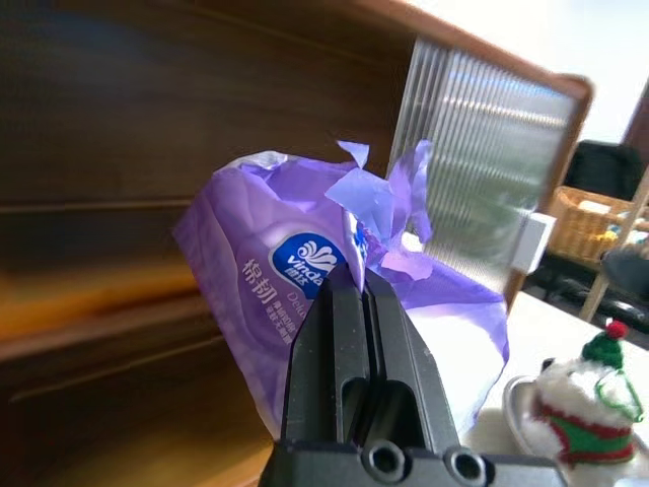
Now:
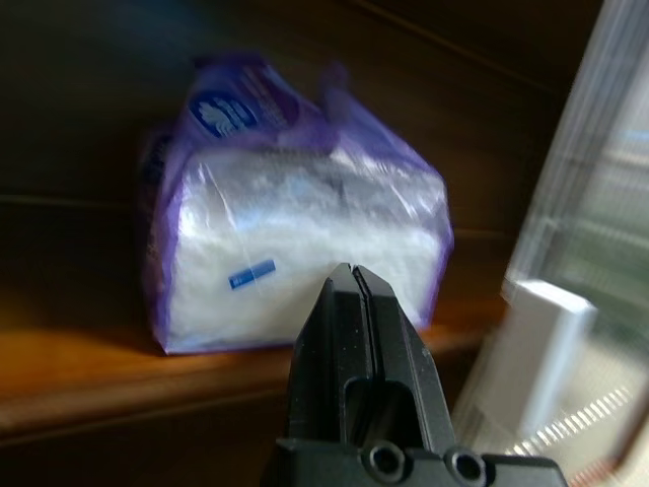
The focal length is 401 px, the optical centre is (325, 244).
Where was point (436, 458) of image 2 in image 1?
on the gripper
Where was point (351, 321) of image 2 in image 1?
on the gripper
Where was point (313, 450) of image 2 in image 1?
on the gripper
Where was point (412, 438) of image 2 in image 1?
on the gripper
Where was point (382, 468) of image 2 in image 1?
on the gripper
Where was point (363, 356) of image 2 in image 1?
on the gripper
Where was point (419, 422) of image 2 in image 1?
on the gripper
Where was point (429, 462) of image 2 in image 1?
on the gripper
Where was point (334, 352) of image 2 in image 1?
on the gripper
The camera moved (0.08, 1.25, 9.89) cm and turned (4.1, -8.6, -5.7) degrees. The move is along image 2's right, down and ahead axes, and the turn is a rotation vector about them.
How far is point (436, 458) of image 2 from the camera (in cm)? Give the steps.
Same point in image 1: it moves with the camera, so can't triangulate
Depth ≈ 6.0 cm
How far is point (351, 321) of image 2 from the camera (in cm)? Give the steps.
Same point in image 1: it moves with the camera, so can't triangulate
Depth ≈ 8.1 cm
